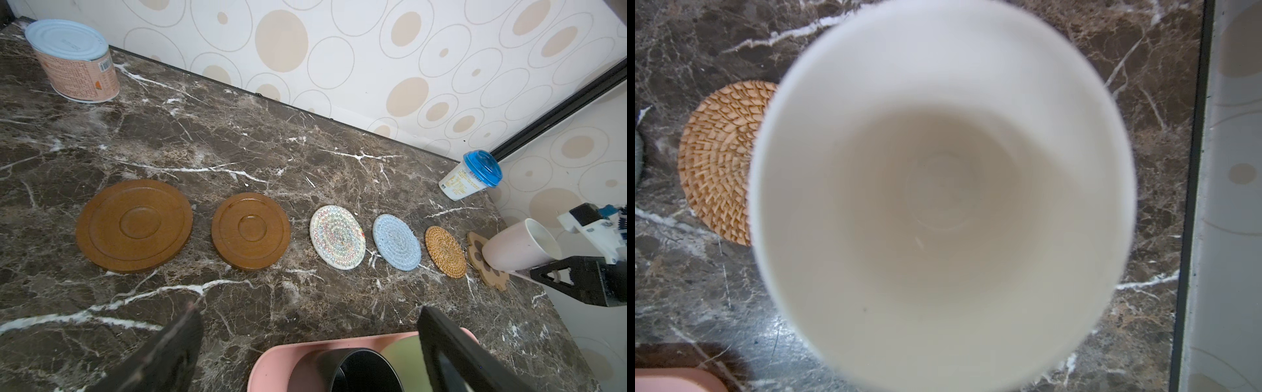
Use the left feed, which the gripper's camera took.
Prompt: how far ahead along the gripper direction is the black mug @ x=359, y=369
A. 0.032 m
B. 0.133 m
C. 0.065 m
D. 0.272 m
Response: C. 0.065 m

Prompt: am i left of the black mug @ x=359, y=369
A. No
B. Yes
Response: B. Yes

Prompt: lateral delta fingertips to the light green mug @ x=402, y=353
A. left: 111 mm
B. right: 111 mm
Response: B. right: 111 mm

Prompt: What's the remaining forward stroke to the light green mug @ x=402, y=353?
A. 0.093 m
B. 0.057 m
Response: A. 0.093 m

